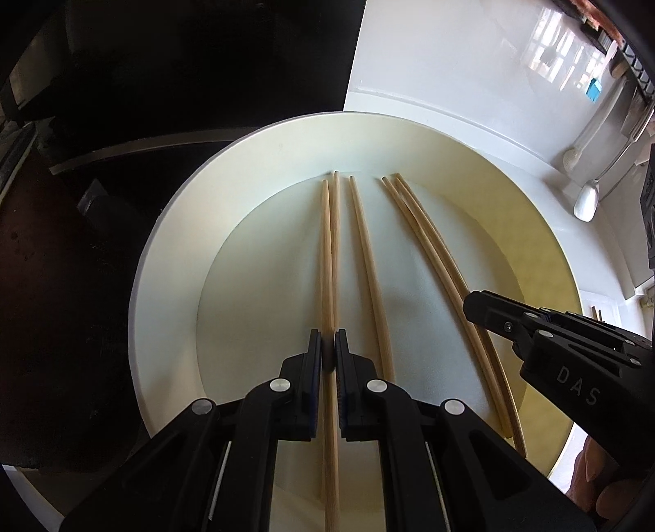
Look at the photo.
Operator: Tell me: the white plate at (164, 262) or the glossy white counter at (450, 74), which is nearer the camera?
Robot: the white plate
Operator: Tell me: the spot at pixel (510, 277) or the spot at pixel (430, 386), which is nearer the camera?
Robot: the spot at pixel (430, 386)
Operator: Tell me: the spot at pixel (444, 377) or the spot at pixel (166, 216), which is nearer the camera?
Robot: the spot at pixel (166, 216)
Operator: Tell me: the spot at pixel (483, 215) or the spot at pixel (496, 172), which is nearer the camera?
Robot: the spot at pixel (496, 172)
